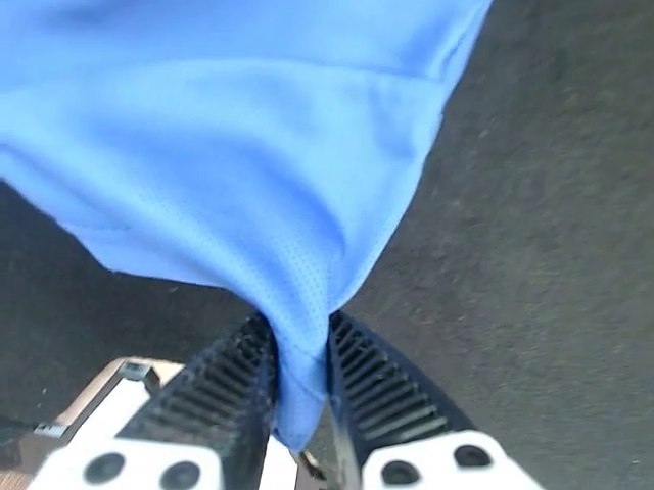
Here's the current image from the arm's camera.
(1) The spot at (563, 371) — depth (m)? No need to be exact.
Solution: 0.21 m
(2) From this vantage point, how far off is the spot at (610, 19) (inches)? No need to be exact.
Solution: 6 in
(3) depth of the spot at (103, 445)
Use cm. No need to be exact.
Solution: 8 cm
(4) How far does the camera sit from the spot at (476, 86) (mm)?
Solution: 157 mm
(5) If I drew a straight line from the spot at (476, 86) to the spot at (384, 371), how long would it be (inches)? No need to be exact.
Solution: 4 in
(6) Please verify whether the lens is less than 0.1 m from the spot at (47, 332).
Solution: No
